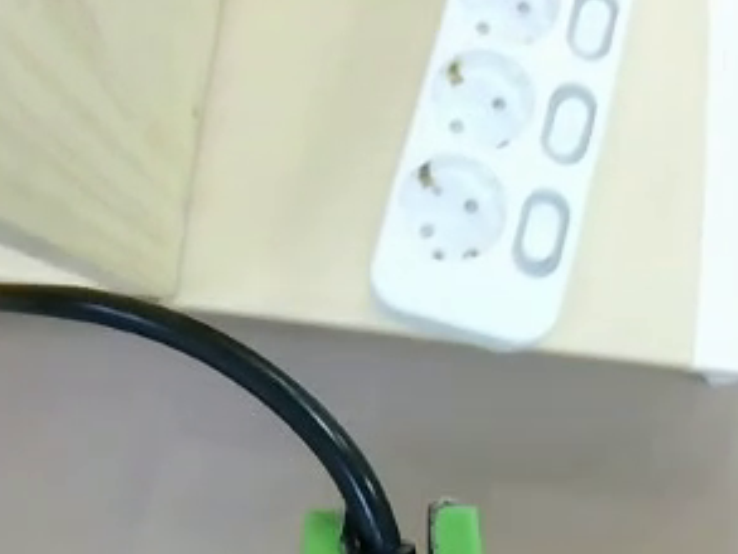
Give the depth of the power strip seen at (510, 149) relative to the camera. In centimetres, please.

roughly 32.2 cm

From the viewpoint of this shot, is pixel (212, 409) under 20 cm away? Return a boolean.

false

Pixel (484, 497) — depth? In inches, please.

roughly 15.6 in

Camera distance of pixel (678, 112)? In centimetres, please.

roughly 36.4 cm

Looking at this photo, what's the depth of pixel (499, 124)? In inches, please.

roughly 12.8 in

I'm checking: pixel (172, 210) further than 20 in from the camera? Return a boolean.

false

